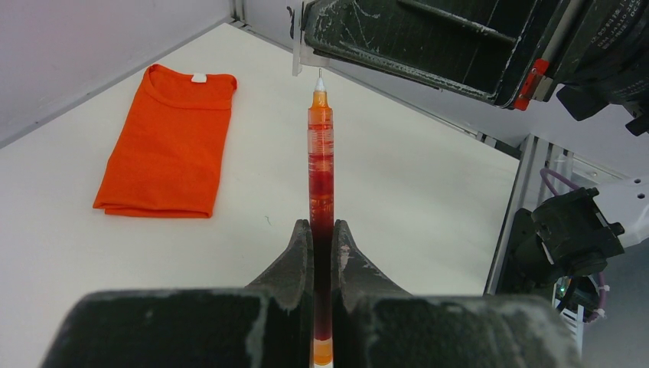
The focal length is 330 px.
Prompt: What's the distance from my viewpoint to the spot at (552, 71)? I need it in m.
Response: 0.127 m

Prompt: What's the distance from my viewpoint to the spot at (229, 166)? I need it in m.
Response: 0.518 m

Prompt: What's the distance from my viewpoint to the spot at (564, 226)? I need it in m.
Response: 0.376 m

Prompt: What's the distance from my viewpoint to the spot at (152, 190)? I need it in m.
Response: 0.455 m

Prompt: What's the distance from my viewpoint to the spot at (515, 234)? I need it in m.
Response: 0.497 m

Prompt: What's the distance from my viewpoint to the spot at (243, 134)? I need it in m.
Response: 0.561 m

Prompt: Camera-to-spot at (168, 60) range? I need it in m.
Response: 0.651 m

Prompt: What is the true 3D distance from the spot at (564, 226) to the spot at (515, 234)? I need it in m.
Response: 0.124 m

